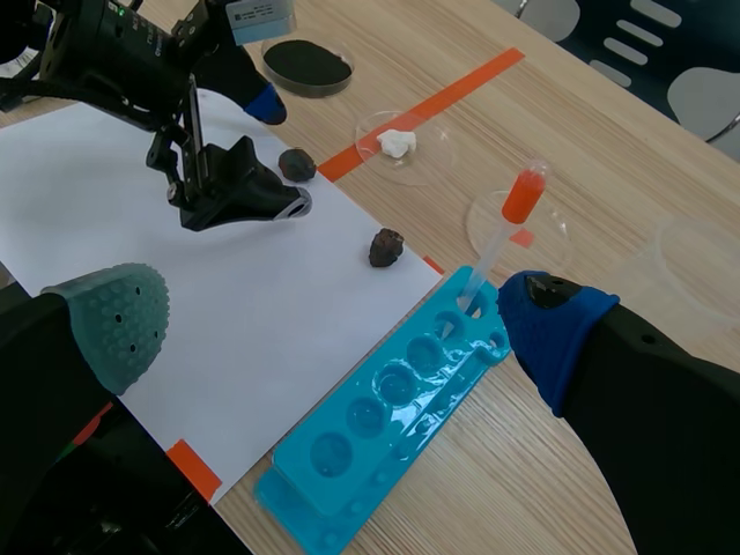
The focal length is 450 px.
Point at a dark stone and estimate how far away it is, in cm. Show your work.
Location: (386, 248)
Opposite edges: (386, 228), (386, 266)
Size in pixels = 266 - 228 = 38 px
Physical size ≈ 2.8 cm
Distance from the camera = focal length × physical size / size in pixels = 450 × 2.8 / 38 = 33.2 cm
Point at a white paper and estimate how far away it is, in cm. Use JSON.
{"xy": [281, 303], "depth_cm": 30.4}
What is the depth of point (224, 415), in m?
0.261
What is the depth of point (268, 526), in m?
0.237
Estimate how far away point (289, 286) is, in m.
0.312
